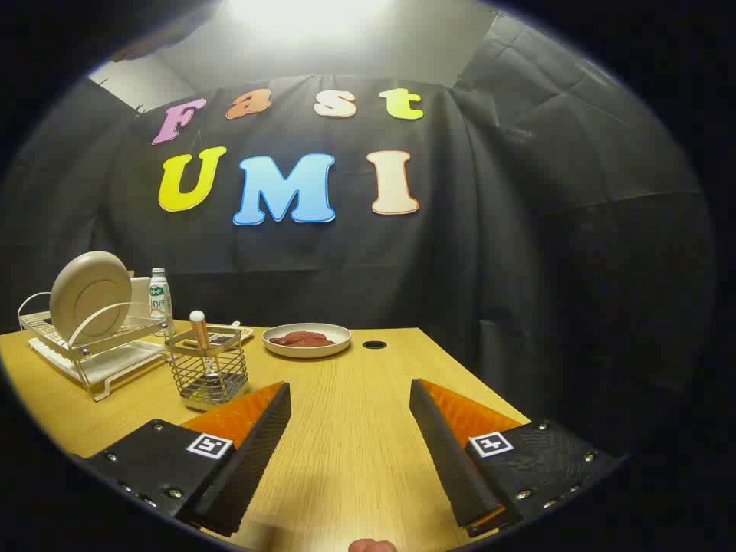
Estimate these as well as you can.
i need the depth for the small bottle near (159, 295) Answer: 46.5 centimeters.
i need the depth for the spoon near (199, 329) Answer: 20.0 centimeters.
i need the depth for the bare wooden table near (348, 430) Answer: 21.0 centimeters.
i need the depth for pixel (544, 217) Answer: 59.3 centimeters.
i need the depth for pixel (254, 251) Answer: 78.0 centimeters.
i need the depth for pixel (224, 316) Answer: 75.4 centimeters.
